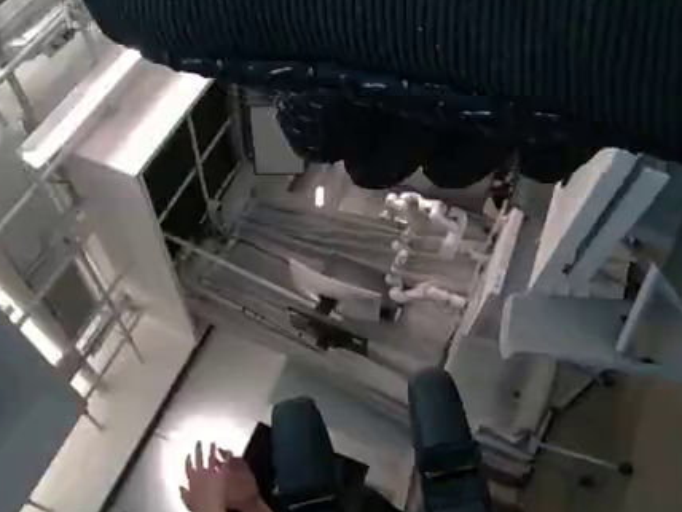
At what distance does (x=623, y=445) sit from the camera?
9.326 ft

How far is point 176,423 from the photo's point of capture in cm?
462.3

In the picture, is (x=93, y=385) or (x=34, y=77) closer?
(x=34, y=77)

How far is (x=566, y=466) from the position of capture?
3544 millimetres

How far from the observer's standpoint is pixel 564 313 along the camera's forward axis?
5.563ft

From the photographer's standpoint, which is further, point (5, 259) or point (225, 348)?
point (225, 348)

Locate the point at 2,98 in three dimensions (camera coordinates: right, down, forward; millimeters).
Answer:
(-1483, -694, 2891)

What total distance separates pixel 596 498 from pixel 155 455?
9.627 feet

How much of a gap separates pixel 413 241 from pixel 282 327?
3.747ft

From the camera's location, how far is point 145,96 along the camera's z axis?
11.518 ft

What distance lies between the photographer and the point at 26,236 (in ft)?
10.928

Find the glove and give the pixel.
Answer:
[540, 10]

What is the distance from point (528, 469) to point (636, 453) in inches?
64.51

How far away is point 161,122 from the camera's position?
3.427 m

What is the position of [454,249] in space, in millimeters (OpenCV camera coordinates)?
(732, -41, 4071)

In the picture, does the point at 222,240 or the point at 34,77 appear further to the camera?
the point at 222,240

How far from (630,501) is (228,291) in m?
3.103

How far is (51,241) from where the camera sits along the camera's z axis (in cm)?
356.3
